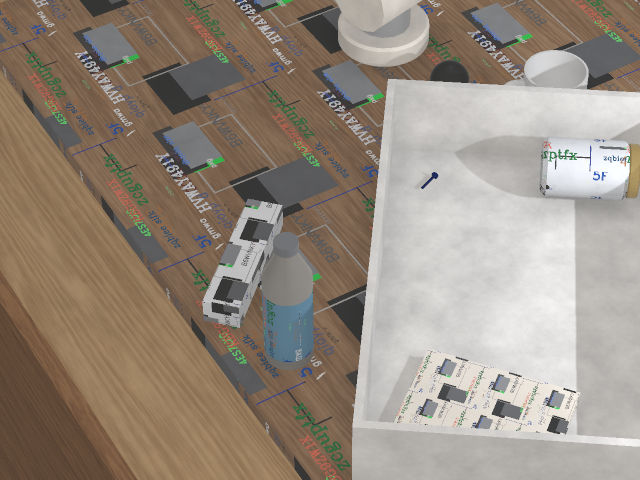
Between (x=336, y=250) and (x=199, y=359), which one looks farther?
(x=199, y=359)

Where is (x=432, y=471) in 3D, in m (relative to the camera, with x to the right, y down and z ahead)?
(0.128, 0.263, 2.048)

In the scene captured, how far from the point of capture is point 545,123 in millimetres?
2442

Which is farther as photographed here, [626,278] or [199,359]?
[199,359]

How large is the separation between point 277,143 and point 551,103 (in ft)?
1.264

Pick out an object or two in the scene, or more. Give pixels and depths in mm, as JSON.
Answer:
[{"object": "box", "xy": [242, 263], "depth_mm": 2298}, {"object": "bottle", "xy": [287, 305], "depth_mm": 2138}]

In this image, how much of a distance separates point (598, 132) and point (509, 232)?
0.642ft

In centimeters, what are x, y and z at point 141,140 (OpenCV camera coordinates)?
(-24.9, -13.9, 252.0)

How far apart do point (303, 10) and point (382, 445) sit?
0.912 m

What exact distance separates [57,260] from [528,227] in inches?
57.80

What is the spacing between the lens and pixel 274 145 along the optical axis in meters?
2.511

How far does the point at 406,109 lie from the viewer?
2447mm

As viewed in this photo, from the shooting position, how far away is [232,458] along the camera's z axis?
326.3 centimetres

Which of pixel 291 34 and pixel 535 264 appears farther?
pixel 291 34

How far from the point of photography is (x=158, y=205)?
2.428m

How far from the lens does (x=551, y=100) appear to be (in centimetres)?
241.2

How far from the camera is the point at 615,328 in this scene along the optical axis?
89.07 inches

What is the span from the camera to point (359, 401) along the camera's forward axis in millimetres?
2031
